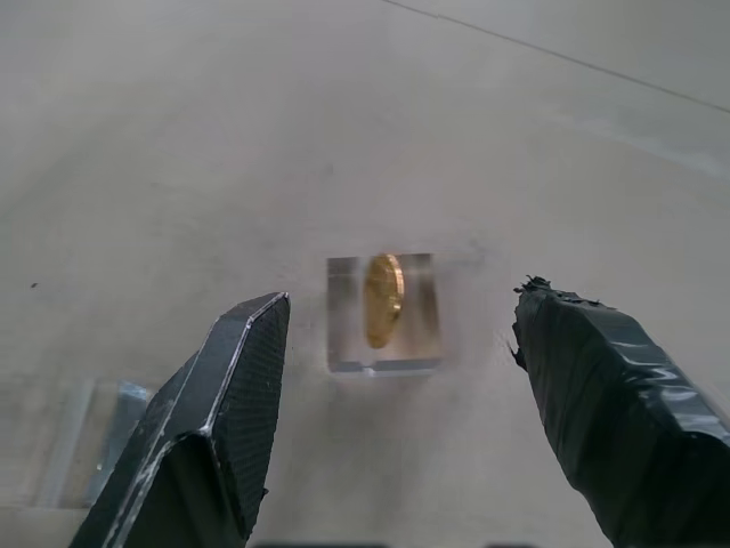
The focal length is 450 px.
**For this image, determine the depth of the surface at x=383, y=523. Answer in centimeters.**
10.5 cm

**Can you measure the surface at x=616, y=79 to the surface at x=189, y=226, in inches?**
7.0 in

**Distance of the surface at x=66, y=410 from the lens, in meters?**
0.120 m

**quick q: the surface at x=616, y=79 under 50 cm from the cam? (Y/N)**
Y

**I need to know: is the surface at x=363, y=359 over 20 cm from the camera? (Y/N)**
N

